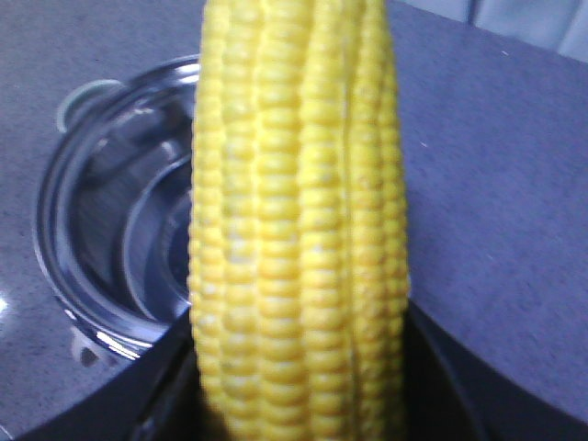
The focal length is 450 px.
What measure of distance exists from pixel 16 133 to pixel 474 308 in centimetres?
53.0

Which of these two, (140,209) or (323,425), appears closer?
(323,425)

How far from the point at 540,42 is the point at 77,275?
557 mm

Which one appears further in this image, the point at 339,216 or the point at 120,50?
the point at 120,50

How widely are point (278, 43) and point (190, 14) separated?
61.2 centimetres

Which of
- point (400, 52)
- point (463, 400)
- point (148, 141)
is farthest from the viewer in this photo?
point (400, 52)

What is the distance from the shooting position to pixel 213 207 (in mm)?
82

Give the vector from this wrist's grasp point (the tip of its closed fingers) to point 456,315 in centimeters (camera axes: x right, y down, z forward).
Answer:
(13.7, 5.8, 26.9)

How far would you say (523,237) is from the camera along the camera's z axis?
16.47 inches

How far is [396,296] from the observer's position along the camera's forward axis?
0.09m

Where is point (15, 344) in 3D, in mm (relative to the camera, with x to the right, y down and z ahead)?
(-244, 119, 404)

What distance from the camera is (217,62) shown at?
0.09 metres

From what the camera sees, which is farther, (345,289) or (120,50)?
(120,50)

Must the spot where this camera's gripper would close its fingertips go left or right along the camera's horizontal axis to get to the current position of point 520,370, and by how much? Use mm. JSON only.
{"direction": "right", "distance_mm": 178}

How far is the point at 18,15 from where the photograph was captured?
656mm

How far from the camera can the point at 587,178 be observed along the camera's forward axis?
44.6 cm

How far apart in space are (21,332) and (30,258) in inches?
2.92

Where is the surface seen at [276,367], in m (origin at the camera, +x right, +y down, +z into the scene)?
(-0.002, 0.026, 0.076)

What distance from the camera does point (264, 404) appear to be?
0.08 metres

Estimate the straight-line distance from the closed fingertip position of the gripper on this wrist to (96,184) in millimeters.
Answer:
289

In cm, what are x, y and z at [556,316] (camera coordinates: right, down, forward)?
(22.1, 8.9, 38.0)

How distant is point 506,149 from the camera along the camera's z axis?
1.545 feet

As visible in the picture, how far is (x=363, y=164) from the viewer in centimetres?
8.3

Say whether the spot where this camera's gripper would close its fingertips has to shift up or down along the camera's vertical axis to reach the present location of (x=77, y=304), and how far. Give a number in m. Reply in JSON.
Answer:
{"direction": "down", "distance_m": 0.026}

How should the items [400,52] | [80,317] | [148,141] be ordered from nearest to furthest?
[80,317]
[148,141]
[400,52]

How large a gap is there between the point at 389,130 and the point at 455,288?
1.130ft
